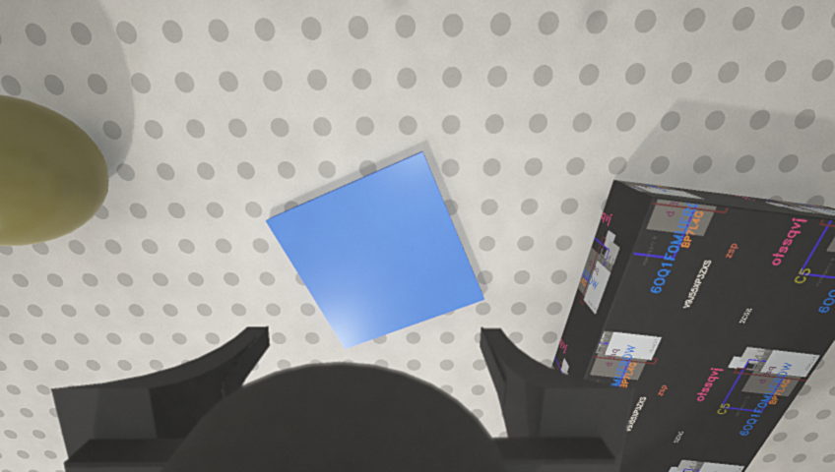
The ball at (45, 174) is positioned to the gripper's left.
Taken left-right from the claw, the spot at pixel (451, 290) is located 36 millimeters to the right.
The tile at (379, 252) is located 88 millimeters from the end effector's fingertips.
